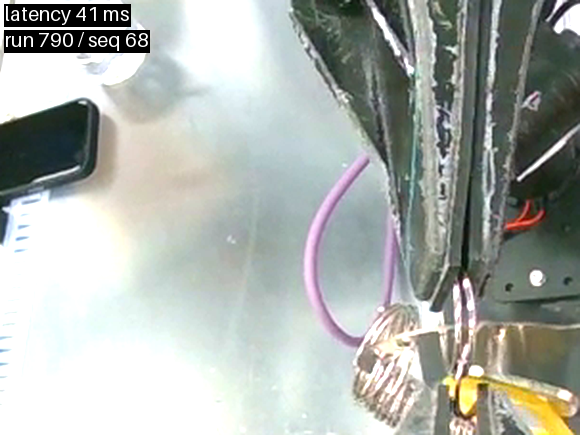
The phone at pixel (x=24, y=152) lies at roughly 788 millimeters from the camera.
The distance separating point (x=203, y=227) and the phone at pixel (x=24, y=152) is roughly 200 millimeters.
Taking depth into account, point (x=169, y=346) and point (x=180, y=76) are 244 millimeters apart.
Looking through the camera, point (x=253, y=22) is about 752 millimeters away.
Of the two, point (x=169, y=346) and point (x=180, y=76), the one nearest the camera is point (x=169, y=346).
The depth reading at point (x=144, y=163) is 739 millimeters.
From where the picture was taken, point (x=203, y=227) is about 683 millimeters away.
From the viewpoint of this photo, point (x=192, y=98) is 745 millimeters away.
